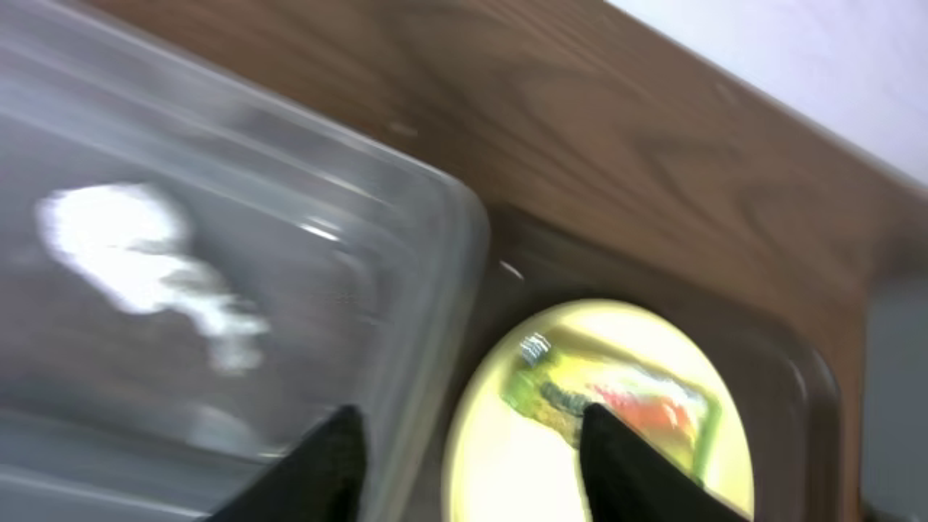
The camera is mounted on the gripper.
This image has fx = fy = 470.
- To point the jaws dead-on at the yellow plate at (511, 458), how much should they move horizontally and vertically in the tool frame in inches?
- 0.9 inches right; 5.1 inches down
- How far ahead of the fingertips is the yellow plate, measured along the gripper's pointing direction in inches?
- approximately 4.2 inches
